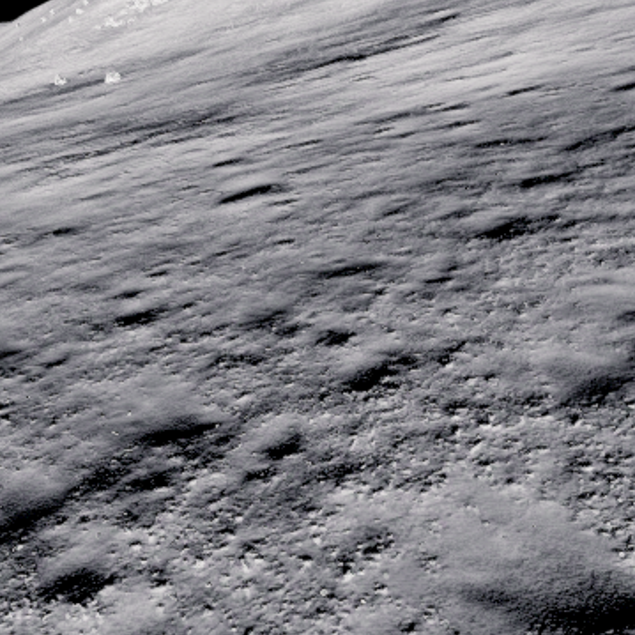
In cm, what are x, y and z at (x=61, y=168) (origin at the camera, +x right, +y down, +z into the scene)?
(-893, -513, 1886)

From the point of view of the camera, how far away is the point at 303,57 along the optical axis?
29.4 meters

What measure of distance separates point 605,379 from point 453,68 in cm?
1746

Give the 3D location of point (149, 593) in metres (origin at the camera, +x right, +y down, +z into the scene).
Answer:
(-1.37, 2.25, 4.33)

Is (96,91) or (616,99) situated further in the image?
(96,91)

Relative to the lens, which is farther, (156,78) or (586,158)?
(156,78)

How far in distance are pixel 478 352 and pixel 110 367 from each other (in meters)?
4.70

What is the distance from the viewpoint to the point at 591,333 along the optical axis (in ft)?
21.9

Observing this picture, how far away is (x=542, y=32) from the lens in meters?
23.2

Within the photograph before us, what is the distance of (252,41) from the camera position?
3893cm

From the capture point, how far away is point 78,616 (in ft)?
13.8

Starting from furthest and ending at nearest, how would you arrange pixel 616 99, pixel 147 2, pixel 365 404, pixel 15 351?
pixel 147 2, pixel 616 99, pixel 15 351, pixel 365 404

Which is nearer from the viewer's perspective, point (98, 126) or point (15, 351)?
point (15, 351)

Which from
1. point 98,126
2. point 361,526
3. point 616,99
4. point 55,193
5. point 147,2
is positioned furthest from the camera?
point 147,2

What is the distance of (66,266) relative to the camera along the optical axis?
36.5 ft

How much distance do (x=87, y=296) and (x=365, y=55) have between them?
2087 centimetres

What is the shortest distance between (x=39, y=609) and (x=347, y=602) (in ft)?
8.31

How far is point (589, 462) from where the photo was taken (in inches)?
200

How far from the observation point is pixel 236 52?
36598 mm

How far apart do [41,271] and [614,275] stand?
9949 mm

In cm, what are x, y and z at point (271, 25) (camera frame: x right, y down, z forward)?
(-366, -2113, 4255)

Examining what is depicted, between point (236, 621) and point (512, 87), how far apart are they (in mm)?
16873

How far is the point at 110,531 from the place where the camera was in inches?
194
